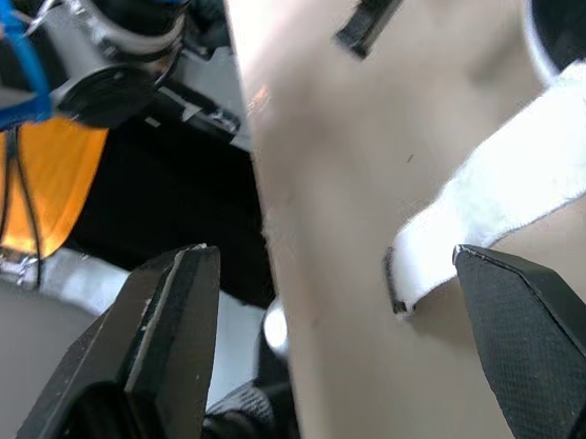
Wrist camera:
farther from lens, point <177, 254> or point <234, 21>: point <234, 21>
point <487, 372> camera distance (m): 0.09
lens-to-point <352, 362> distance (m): 0.16
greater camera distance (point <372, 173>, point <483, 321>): point <372, 173>
